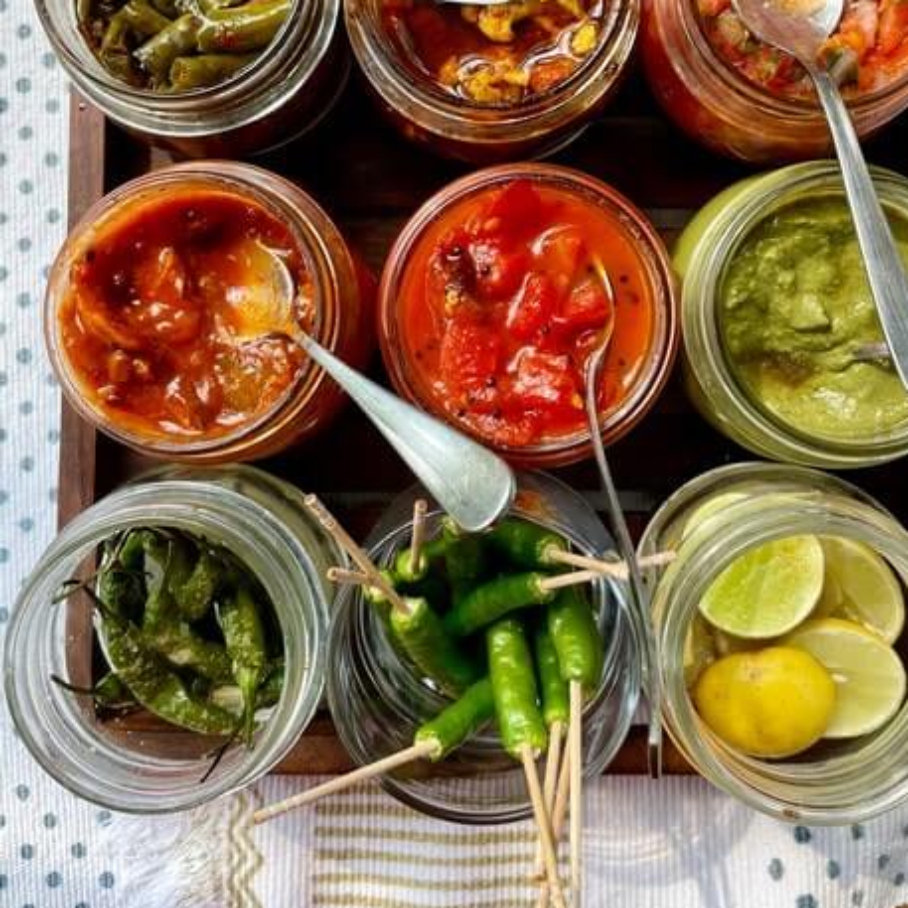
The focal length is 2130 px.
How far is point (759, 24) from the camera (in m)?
0.576
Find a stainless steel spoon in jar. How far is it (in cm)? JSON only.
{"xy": [803, 38], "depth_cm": 57.6}
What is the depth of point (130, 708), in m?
0.602
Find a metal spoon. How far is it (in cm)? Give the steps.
Position in the image: (622, 527)
Edges: (595, 257), (658, 777)
Span in pixels = √((658 − 595)² + (777 − 257)²) = 524 px
Real span ≈ 14.0 cm
Depth = focal length × real span ÷ span in pixels = 2130 × 14.0 ÷ 524 = 56.9 cm
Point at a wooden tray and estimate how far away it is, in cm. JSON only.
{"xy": [606, 151], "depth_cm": 63.2}
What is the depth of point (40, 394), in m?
0.664
